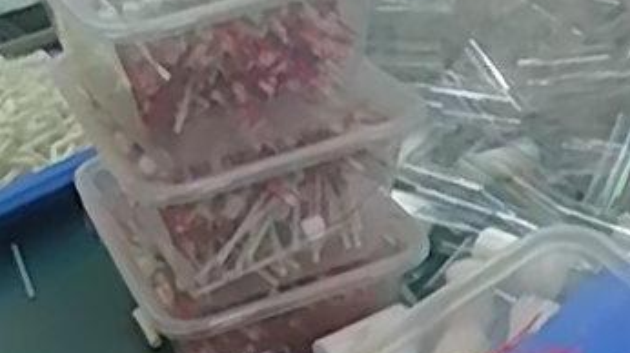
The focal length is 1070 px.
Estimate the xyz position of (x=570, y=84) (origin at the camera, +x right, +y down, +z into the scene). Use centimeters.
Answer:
(13.7, -4.9, 57.7)

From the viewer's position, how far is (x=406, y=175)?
579mm

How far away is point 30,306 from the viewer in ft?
1.77

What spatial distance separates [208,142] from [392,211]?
0.09 m

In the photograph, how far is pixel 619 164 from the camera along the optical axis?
513 millimetres

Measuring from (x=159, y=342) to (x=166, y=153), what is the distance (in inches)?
4.92

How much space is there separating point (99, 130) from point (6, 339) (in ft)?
0.51

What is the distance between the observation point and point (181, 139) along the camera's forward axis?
412 millimetres

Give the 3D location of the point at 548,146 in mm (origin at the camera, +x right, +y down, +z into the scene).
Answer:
(126, -16, 581)

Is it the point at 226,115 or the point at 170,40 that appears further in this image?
the point at 226,115

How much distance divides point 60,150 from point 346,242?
0.29m

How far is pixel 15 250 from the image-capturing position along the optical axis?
0.59 m

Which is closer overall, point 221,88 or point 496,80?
point 221,88

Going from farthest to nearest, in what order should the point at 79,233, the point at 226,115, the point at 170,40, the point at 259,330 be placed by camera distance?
the point at 79,233 → the point at 259,330 → the point at 226,115 → the point at 170,40

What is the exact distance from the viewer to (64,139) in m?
0.66

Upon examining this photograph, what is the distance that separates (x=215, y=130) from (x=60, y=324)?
0.17 m

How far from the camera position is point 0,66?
2.495 feet

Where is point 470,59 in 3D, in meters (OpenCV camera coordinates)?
(0.089, -0.067, 0.612)

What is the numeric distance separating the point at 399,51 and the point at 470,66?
0.09 metres

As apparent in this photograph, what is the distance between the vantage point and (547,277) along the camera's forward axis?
0.46 metres

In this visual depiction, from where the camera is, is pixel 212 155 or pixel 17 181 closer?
pixel 212 155

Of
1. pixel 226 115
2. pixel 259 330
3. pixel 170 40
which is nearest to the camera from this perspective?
pixel 170 40

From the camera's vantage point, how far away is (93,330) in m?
0.51
